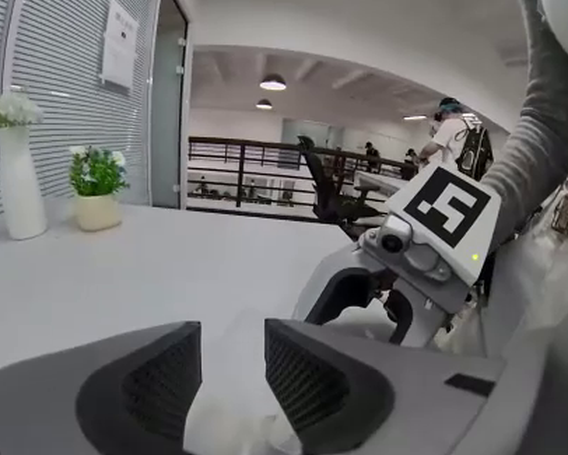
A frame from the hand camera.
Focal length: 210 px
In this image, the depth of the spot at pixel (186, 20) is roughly 1.55m.
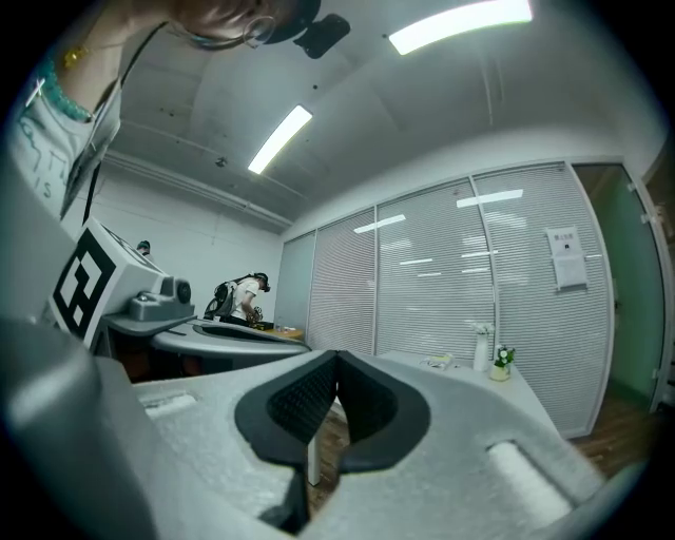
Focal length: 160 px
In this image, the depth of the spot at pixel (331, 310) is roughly 2.05m.
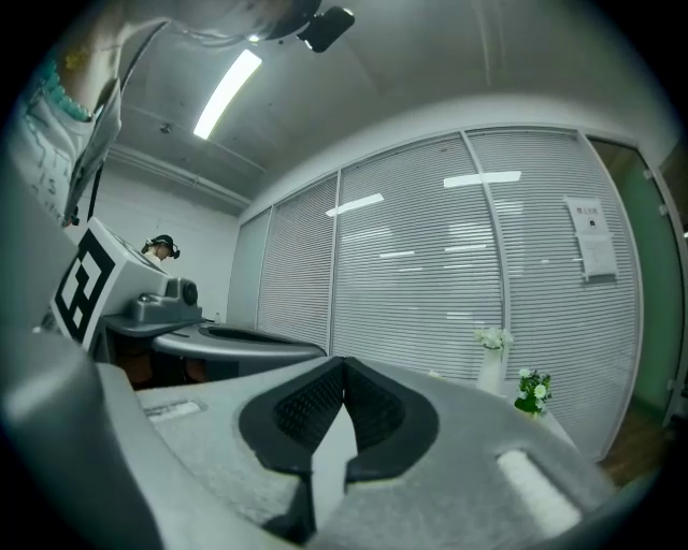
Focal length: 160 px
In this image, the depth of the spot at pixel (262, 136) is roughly 1.93m.
